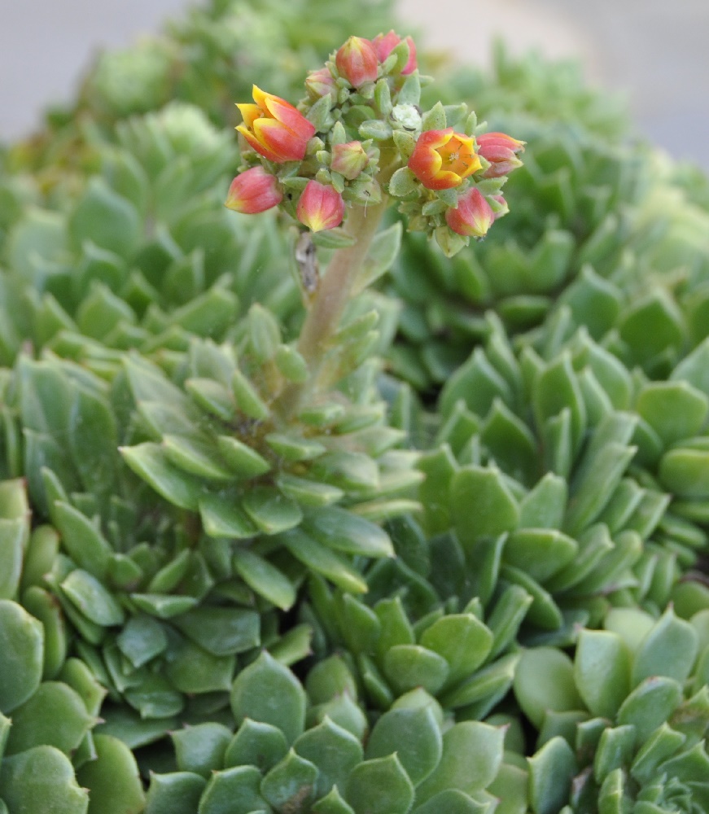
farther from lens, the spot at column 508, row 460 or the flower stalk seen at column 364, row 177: the spot at column 508, row 460
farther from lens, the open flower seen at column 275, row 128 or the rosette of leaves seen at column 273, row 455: the rosette of leaves
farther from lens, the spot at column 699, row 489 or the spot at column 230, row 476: the spot at column 699, row 489
